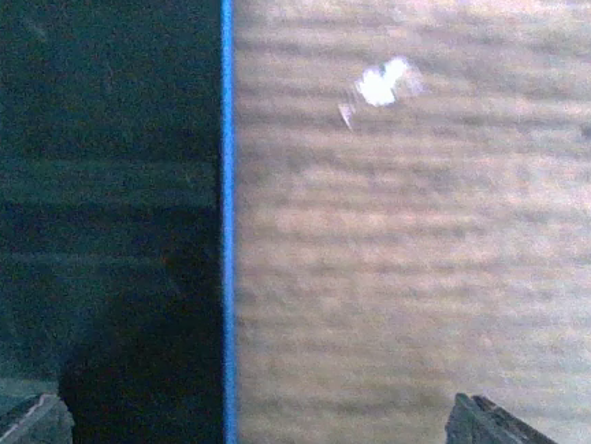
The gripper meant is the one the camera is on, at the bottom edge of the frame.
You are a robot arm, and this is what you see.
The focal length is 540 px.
Q: How far would the fingers have to move in a straight line to touch the phone seen at (38, 51)? Answer in a sentence.
A: Distance from the claw tips to the phone seen at (38, 51) is estimated at 78 mm.
